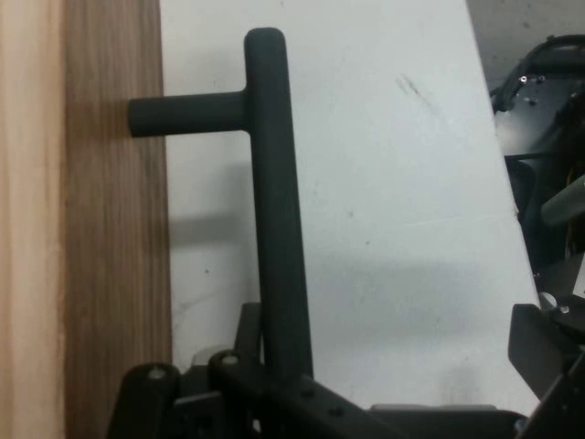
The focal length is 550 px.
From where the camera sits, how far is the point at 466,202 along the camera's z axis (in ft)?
0.833

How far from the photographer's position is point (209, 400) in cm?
12.1

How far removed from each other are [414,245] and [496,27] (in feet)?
2.656

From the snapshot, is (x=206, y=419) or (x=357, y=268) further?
(x=357, y=268)

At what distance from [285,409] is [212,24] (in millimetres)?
221

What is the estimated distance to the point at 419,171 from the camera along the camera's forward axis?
10.16 inches

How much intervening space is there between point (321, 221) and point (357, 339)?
55mm

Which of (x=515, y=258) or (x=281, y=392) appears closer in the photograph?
(x=281, y=392)

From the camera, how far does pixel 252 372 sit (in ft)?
0.400

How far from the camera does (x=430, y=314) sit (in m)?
0.243

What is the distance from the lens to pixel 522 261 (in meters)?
0.247

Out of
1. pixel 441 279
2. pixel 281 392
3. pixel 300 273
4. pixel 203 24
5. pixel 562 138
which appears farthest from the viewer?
pixel 562 138

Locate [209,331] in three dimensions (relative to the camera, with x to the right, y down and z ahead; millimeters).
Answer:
(-37, 50, 244)

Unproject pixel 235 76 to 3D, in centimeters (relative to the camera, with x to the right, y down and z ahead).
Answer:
(-2.8, -7.0, 27.2)

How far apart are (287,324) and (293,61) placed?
15.8cm

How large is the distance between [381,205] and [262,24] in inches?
4.31

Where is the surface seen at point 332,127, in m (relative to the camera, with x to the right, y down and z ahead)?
(0.019, -0.044, 0.264)

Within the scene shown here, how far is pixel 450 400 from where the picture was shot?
23.5 cm

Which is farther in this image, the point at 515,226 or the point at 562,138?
the point at 562,138

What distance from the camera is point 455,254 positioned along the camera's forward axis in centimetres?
24.9

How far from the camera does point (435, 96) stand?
0.874 ft

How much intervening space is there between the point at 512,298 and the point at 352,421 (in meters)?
0.168

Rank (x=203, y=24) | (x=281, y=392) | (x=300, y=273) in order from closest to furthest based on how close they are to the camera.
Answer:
(x=281, y=392), (x=300, y=273), (x=203, y=24)
